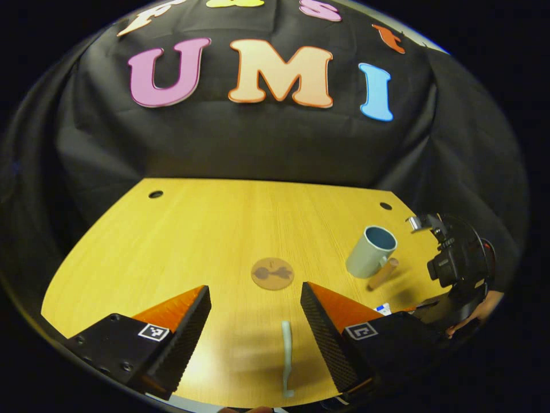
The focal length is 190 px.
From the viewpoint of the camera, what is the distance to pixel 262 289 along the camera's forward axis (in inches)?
11.35

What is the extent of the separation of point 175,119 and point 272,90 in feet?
1.095

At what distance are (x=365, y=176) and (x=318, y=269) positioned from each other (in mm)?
623

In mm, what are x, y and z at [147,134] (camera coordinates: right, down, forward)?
(-431, -289, 476)

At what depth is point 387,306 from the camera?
0.871ft

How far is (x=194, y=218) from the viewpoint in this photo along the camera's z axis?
44.9 centimetres

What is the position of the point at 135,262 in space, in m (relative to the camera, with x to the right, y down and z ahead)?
(-0.284, 0.131, 0.281)

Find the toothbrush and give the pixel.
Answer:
(287, 358)

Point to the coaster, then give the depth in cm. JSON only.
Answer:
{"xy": [272, 273], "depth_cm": 31.7}

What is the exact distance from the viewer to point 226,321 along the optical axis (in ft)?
0.732

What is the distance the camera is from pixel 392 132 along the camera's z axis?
0.642m

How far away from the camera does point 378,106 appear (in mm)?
562

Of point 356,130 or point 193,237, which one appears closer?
point 193,237

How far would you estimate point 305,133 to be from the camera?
0.603 metres

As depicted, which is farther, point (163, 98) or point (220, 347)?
point (163, 98)

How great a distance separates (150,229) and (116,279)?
0.595 feet

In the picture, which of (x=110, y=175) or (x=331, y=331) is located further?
(x=110, y=175)

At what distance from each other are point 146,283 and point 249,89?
2.112 ft

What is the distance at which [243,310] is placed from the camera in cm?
24.7

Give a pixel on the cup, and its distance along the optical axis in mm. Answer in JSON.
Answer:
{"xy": [371, 251], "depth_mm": 282}
